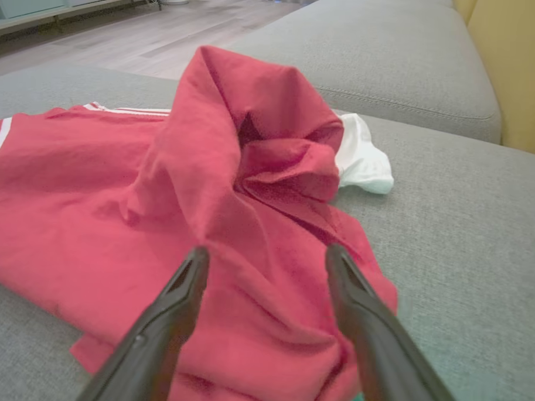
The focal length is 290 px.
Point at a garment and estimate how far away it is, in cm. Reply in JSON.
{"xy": [77, 212], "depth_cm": 17.9}
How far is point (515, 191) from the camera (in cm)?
21.7
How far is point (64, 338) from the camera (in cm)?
13.6
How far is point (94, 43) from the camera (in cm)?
181.5
